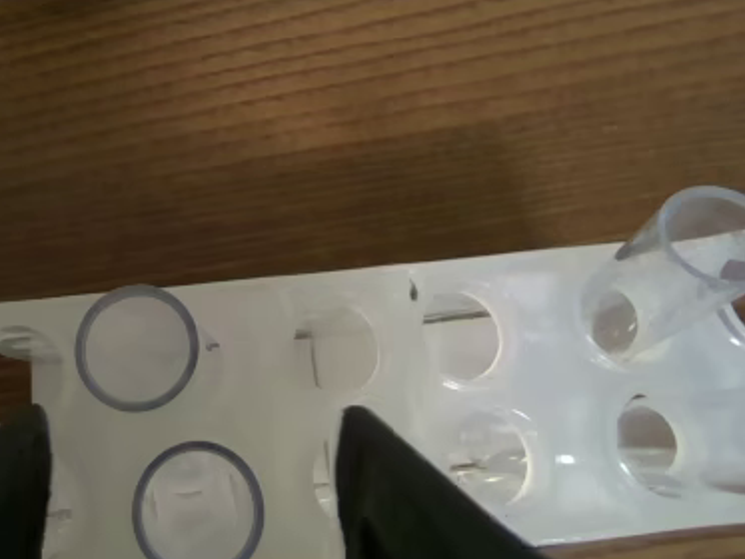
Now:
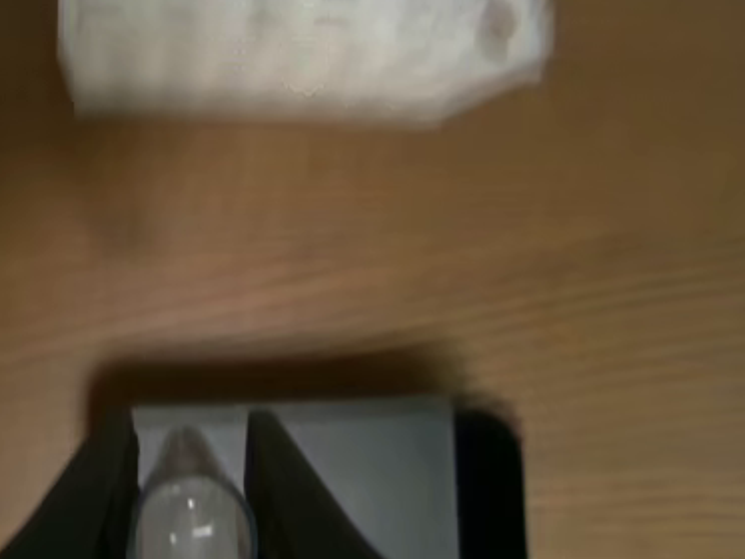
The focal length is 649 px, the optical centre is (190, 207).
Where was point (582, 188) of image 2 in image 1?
out of view
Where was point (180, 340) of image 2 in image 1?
out of view
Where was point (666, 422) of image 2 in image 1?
out of view
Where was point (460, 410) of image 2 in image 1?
out of view
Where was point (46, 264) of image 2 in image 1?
out of view
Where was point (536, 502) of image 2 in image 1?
out of view
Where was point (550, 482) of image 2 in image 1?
out of view
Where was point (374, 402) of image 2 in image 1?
out of view
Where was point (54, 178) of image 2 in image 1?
out of view
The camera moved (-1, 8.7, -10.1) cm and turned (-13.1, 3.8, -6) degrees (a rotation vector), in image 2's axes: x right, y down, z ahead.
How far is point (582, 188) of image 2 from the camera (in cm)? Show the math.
Same point in image 1: out of view, so can't triangulate
Depth by eye ≈ 33.6 cm
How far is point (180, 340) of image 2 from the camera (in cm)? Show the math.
Same point in image 1: out of view, so can't triangulate
Depth by eye ≈ 30.8 cm
